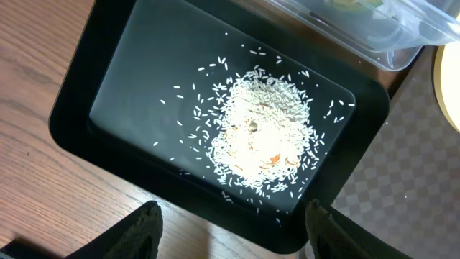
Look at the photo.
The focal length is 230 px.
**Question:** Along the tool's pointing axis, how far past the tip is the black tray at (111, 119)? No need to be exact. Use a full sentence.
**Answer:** The forward distance from the fingertips along the gripper's axis to the black tray at (111, 119) is 0.16 m.

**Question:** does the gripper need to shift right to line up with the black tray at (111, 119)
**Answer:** No

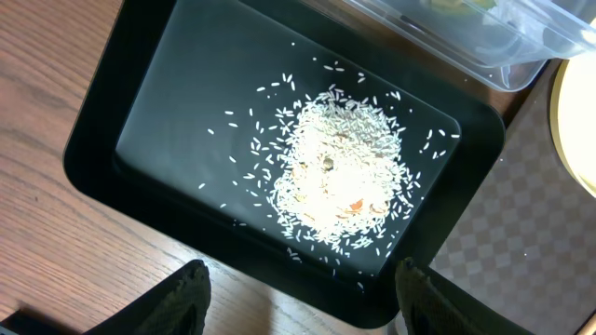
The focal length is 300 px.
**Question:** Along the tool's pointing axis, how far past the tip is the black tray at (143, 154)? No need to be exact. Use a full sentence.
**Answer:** The forward distance from the fingertips along the gripper's axis to the black tray at (143, 154) is 0.16 m.

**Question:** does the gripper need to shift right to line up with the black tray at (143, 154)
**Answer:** No

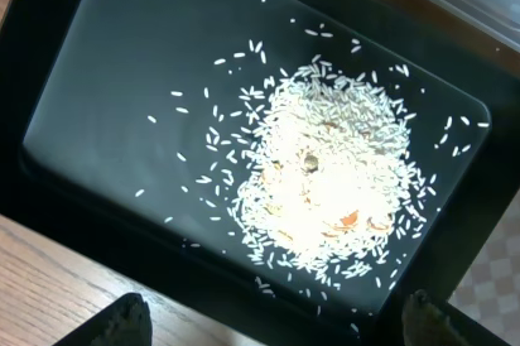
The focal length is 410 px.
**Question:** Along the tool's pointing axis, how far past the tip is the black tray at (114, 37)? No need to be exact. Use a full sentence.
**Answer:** The forward distance from the fingertips along the gripper's axis to the black tray at (114, 37) is 0.18 m.

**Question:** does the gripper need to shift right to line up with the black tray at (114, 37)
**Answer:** No

